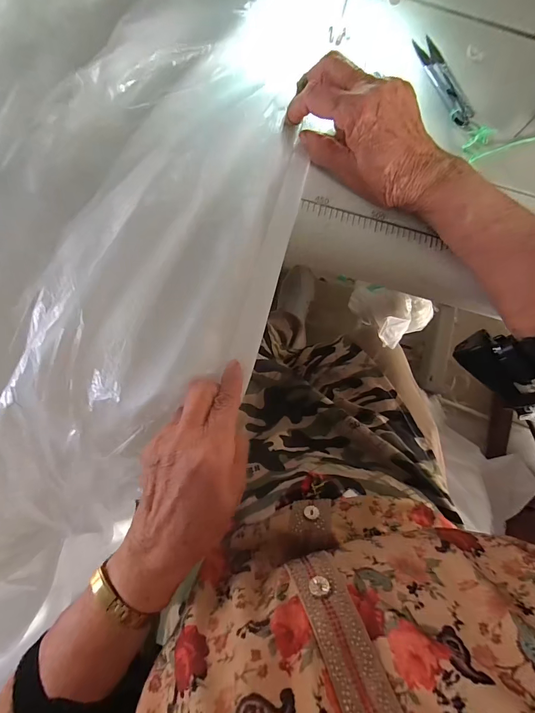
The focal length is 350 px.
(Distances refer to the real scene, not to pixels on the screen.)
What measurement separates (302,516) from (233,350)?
0.450ft

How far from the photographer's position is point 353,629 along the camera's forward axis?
0.192 metres

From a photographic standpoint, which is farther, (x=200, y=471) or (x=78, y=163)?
(x=78, y=163)

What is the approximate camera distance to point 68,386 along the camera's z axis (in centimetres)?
24.7

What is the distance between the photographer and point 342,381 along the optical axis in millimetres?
518

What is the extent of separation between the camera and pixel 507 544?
23.2 centimetres

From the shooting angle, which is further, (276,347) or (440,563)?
(276,347)

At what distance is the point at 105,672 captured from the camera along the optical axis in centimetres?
21.2

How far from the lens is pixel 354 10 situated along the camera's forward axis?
1.047ft

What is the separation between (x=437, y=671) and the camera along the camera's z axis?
166 mm

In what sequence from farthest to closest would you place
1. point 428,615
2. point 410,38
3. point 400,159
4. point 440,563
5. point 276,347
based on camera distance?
point 276,347
point 410,38
point 400,159
point 440,563
point 428,615

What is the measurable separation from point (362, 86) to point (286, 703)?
38.0cm

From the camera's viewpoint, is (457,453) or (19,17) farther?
(457,453)

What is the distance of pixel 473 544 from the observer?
0.238 m

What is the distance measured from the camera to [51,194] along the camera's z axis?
0.268 m

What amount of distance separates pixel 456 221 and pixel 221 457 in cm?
24.2

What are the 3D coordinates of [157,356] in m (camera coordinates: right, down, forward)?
(-0.081, 0.000, 0.254)

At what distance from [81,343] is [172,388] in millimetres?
71

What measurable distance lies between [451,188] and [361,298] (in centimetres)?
26.4

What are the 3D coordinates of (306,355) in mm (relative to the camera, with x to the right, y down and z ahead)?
(70, -1, 618)

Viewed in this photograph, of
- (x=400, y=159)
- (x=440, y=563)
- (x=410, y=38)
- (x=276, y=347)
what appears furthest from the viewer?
(x=276, y=347)

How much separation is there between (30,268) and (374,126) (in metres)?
0.281

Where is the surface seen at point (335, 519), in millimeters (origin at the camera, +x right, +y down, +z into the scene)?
(52, 125, 265)
